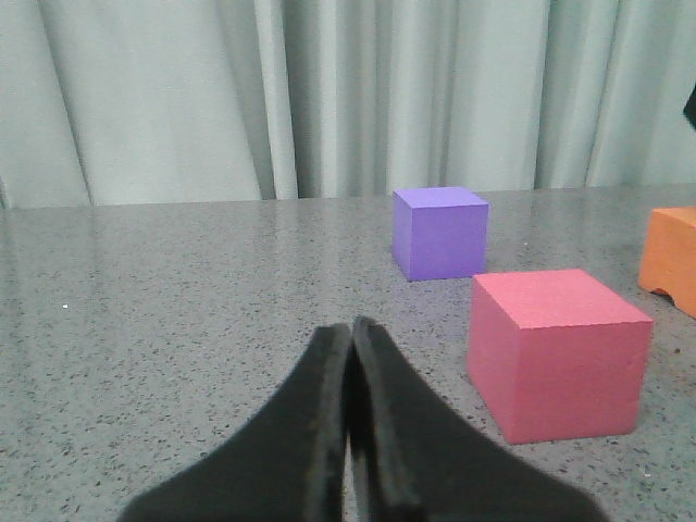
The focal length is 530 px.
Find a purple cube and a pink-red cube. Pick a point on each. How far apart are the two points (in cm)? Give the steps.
Purple cube: pixel (440, 233), depth ≈ 40.4 cm
Pink-red cube: pixel (557, 351), depth ≈ 22.8 cm
Gap in the image plane ≈ 5.5 cm
Depth gap = 40.4 - 22.8 = 17.6 cm
Total distance = sqrt(gap in the image plane^2 + depth gap^2) = sqrt(5.5^2 + 17.6^2) = 18.4 cm
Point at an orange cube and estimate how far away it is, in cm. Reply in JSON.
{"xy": [671, 258], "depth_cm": 36.8}
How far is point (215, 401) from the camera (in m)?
0.272
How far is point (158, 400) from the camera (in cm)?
27.4
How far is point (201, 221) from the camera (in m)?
0.569
